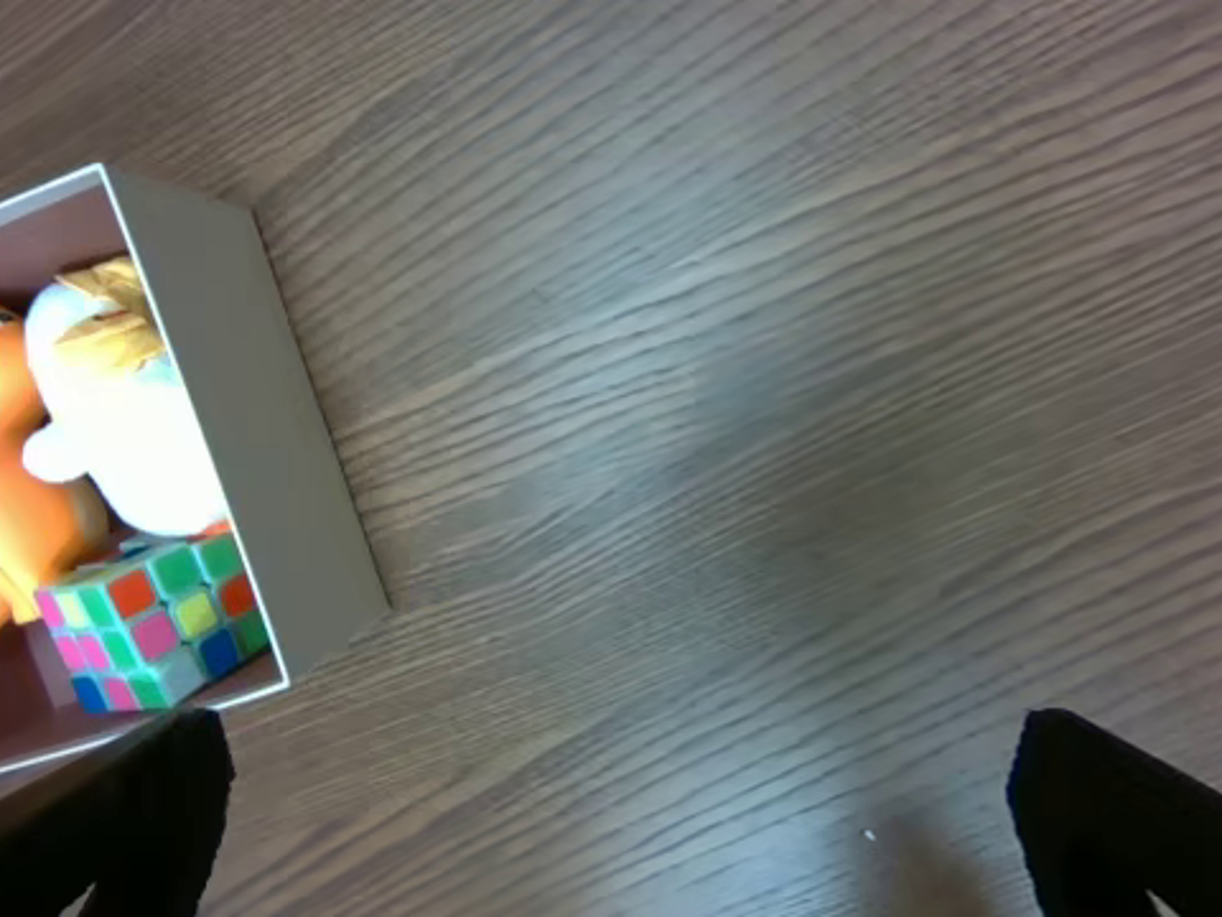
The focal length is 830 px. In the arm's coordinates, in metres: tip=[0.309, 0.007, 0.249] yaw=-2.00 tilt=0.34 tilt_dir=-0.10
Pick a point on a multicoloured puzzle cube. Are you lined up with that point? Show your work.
Multicoloured puzzle cube: pixel (151, 615)
Going straight down, the gripper lands at: (679, 469)
Error right in the picture ≈ -0.202 m
Error up in the picture ≈ -0.053 m
Picture right, in the arm's axes = (cos(yaw), sin(yaw)) = (cos(-2.00), sin(-2.00)) = (-0.416, -0.909)
Picture up, in the arm's axes = (-sin(yaw), cos(yaw)) = (0.909, -0.416)
Move = error right × picture right + error up × picture up = -0.202 × (-0.416, -0.909) + (-0.053) × (0.909, -0.416) = (0.036, 0.206) m
New position = tip + move = (0.309, 0.007) + (0.036, 0.206) = (0.345, 0.213) m
Length of the move = √(0.036² + 0.206²) = 0.209 m
Lined up (within 0.02 m)? 0.209 ≥ 0.02, so no
